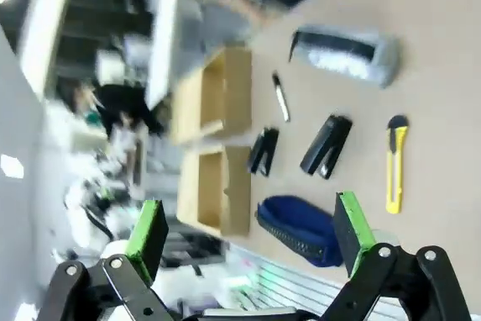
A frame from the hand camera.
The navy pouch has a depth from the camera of 524mm.
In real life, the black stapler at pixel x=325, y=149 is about 116mm long.
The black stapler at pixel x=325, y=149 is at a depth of 524mm.
